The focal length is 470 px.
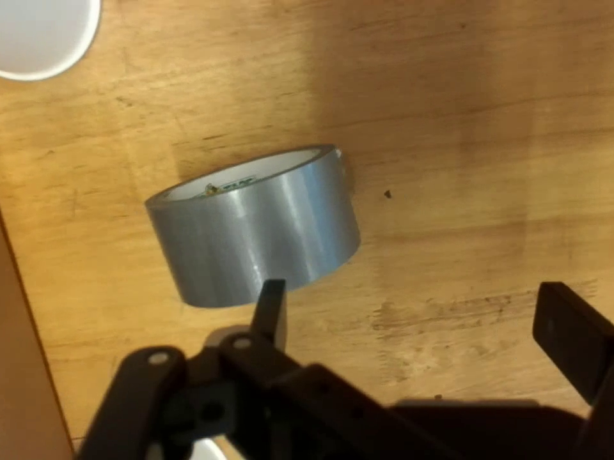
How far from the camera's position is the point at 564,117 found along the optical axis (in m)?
0.252

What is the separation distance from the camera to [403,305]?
29.0 centimetres

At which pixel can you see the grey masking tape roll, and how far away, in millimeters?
(259,240), 199 millimeters

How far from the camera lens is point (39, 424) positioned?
0.300 m

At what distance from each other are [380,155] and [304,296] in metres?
0.098

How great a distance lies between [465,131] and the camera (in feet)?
0.843

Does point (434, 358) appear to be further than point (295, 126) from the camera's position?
Yes

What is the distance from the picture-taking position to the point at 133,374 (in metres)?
0.103

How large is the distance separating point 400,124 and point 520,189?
0.261 ft

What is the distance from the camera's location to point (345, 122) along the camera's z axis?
0.259 metres

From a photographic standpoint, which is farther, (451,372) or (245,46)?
(451,372)

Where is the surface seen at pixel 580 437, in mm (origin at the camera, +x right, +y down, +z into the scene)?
(44, 34, 74)

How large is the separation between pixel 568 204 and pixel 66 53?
286 millimetres

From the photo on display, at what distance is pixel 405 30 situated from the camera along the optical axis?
9.59 inches

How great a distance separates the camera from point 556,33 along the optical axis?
240 millimetres

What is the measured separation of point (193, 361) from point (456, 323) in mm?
216

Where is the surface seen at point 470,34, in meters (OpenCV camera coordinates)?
(0.085, -0.102, 0.242)

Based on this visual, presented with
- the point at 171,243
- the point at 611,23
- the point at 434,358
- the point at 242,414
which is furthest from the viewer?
the point at 434,358
